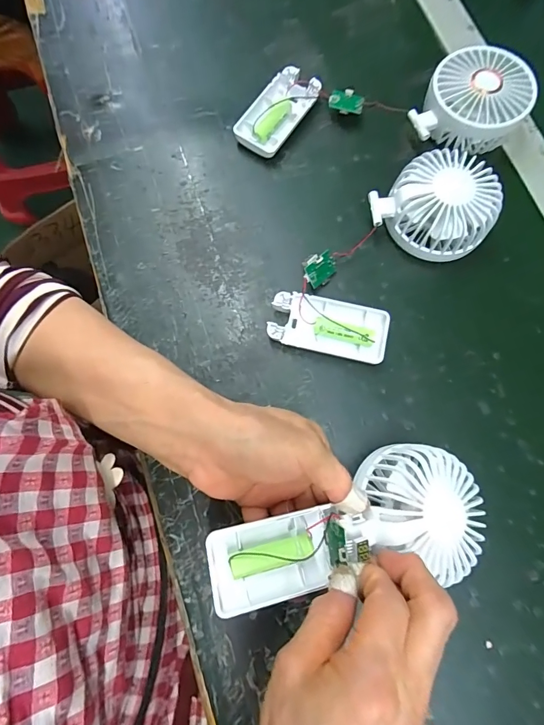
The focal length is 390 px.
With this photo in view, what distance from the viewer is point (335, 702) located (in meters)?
0.165

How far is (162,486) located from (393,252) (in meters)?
0.277

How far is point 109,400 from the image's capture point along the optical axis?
240mm

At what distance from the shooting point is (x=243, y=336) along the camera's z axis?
1.088 ft

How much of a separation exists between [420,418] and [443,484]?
0.072 m

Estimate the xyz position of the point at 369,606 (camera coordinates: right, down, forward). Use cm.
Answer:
(4.7, 11.9, 19.1)

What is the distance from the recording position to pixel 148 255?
349mm

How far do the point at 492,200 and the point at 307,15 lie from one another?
0.987 feet

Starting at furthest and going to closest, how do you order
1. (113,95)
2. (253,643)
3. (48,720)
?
1. (113,95)
2. (253,643)
3. (48,720)

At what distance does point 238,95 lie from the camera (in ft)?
1.271

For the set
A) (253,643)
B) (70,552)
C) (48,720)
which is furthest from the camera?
(253,643)

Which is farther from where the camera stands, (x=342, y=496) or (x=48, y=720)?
(x=342, y=496)

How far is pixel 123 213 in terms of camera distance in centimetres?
35.8

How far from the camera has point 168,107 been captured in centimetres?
39.0

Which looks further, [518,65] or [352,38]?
[352,38]

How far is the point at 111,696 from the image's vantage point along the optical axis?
0.209 meters

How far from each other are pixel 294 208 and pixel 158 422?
23.8 cm

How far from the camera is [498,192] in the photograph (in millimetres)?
321

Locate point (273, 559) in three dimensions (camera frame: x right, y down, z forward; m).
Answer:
(0.001, 0.112, 0.225)

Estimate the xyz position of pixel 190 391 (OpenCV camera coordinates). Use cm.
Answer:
(-4.6, 1.7, 22.5)

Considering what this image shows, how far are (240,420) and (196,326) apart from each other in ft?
0.466

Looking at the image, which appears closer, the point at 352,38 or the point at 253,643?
the point at 253,643

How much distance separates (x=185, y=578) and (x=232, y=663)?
0.064m
